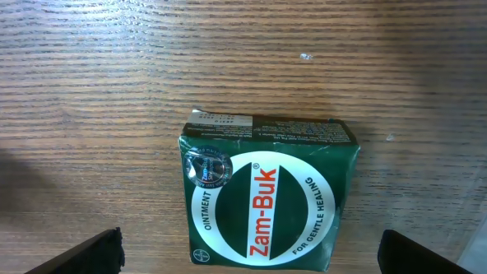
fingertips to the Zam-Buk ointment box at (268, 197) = 0.7 in
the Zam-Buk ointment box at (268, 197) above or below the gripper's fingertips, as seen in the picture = above
